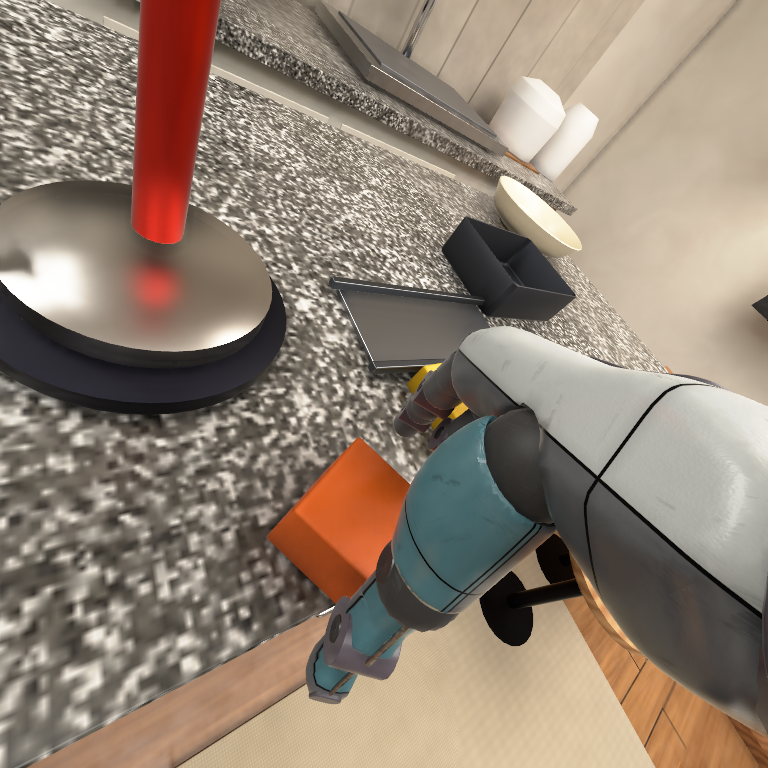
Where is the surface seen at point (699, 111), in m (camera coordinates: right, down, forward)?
(1.771, -1.530, 2.056)

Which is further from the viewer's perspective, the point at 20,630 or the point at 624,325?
the point at 624,325

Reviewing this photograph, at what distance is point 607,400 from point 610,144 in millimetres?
3152

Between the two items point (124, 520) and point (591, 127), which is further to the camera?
point (591, 127)

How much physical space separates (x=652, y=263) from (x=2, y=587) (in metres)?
2.914

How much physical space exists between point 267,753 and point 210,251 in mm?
1069

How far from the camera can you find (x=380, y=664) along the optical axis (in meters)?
0.133

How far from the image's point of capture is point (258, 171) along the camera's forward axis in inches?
16.51

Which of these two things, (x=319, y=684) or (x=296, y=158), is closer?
(x=319, y=684)

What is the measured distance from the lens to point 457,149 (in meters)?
1.179

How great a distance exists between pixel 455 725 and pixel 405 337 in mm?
1210

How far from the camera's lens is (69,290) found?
0.181 m

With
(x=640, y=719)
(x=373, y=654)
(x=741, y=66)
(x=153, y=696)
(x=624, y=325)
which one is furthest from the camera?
(x=741, y=66)

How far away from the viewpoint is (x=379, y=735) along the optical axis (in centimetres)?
92.4

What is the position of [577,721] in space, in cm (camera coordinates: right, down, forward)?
(64.3, 112.2, 121.7)

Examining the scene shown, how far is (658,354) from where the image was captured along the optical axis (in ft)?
7.469

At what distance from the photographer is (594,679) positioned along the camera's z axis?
1344 mm

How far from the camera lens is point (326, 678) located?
0.143 m

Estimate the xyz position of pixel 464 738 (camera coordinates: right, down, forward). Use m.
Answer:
(0.224, 0.985, 1.017)

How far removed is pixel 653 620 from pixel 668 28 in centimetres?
298.2

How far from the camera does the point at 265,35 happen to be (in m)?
0.789

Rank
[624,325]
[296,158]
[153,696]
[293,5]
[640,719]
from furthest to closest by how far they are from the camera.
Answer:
[640,719] > [293,5] > [624,325] > [296,158] > [153,696]

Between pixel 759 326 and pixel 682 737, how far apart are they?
6.348 ft
